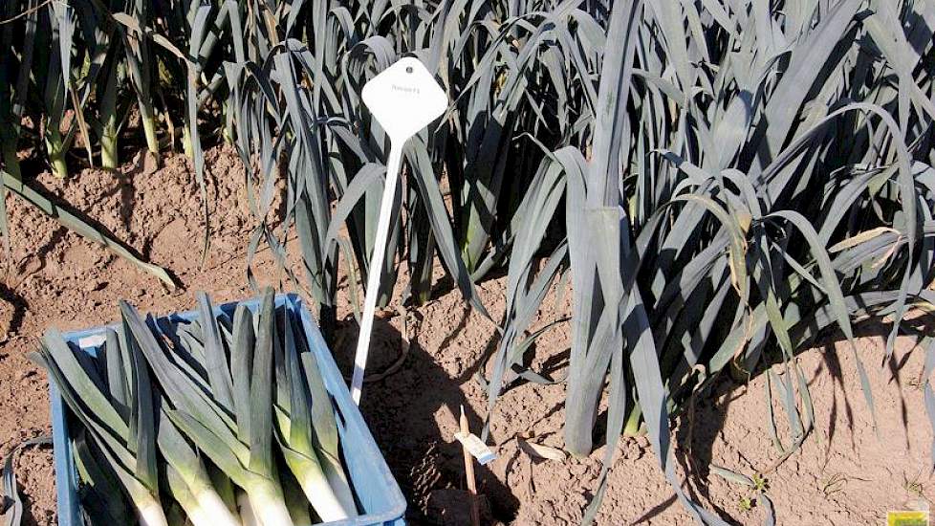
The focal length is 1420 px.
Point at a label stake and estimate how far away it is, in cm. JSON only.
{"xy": [400, 120], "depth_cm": 228.6}
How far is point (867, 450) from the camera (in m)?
2.62
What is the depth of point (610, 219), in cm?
202.4
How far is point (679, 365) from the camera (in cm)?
244.0
